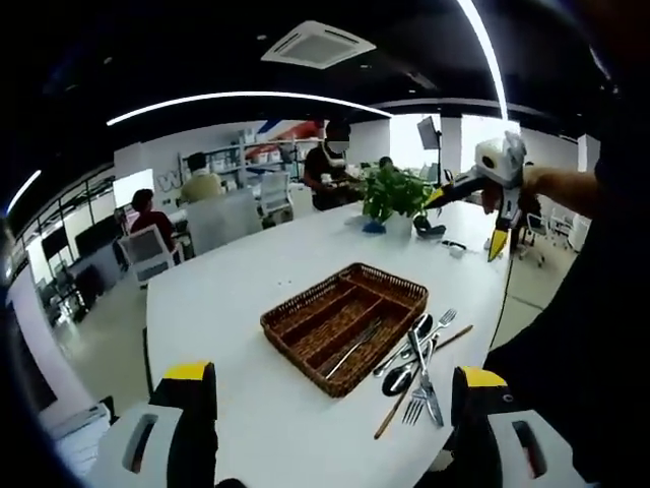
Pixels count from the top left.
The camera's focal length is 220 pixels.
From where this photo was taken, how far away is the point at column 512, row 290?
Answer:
164.6 centimetres.
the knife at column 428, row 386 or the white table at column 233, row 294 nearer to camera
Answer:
Should be the knife.
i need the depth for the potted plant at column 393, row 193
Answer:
It's roughly 83.9 centimetres from the lens.
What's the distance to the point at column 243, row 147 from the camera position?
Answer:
About 436.7 centimetres.
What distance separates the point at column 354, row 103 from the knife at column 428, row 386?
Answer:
Approximately 567.6 centimetres.
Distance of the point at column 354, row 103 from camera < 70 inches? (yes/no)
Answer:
no
